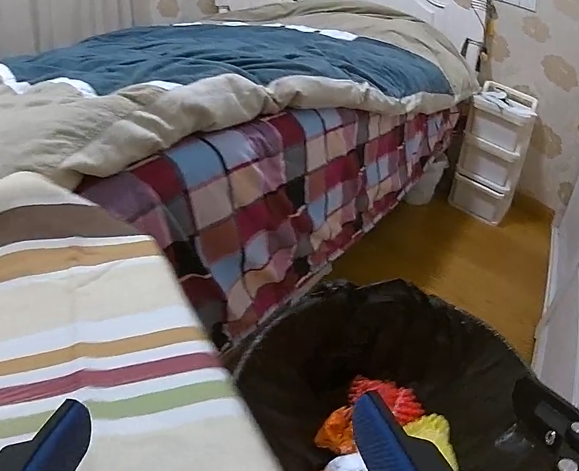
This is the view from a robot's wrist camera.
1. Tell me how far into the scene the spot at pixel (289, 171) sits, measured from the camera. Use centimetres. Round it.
66
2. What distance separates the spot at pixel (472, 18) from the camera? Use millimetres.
1582
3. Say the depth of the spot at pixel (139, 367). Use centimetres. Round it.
19
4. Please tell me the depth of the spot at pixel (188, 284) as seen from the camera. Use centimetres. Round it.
53
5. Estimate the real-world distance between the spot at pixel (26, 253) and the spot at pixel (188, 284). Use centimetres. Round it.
29
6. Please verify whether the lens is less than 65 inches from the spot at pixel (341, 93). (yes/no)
yes
